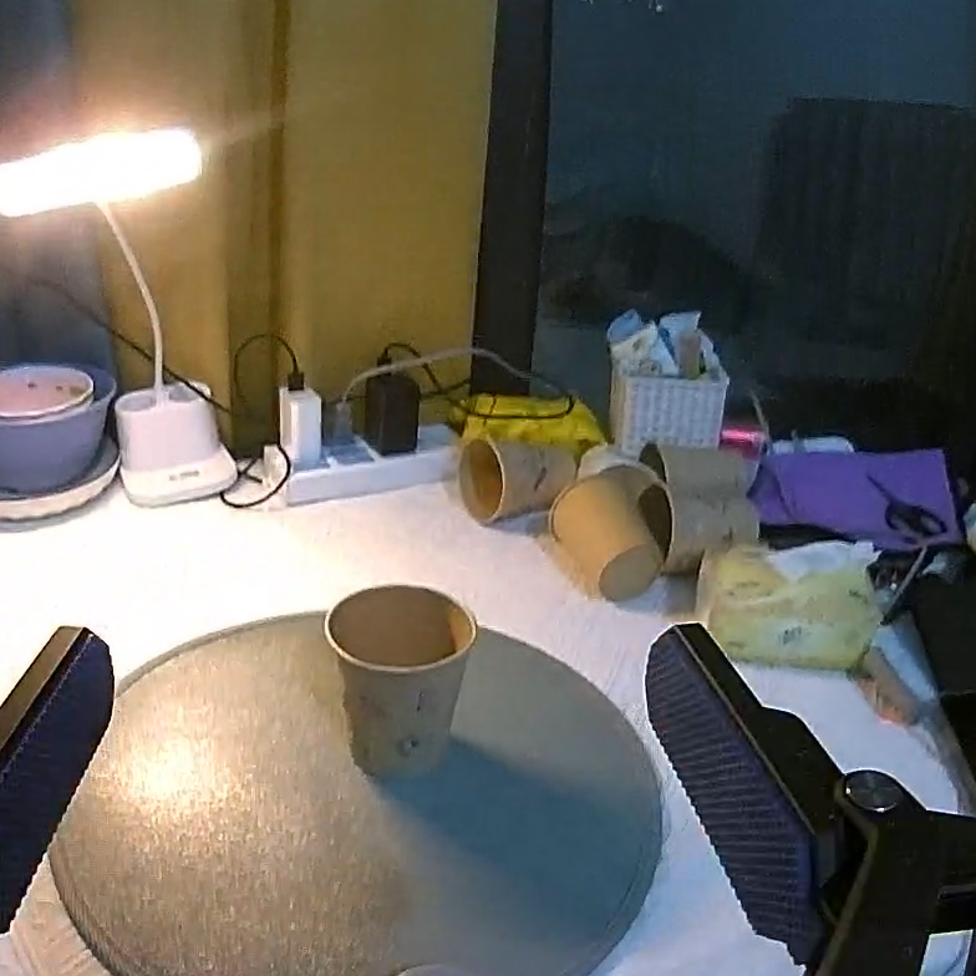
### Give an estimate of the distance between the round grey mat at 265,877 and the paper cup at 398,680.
About 0.12 m

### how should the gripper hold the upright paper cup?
grip it gently around the sides so the thin paper doesn't get crushed.

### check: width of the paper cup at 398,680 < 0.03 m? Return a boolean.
False

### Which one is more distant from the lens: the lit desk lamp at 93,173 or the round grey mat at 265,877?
The lit desk lamp

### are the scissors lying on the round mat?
no, they're off to the right

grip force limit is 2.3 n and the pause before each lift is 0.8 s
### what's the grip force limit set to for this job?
the grip force limit is 2.3 n.

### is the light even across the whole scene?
no, bright on the left and dim on the right

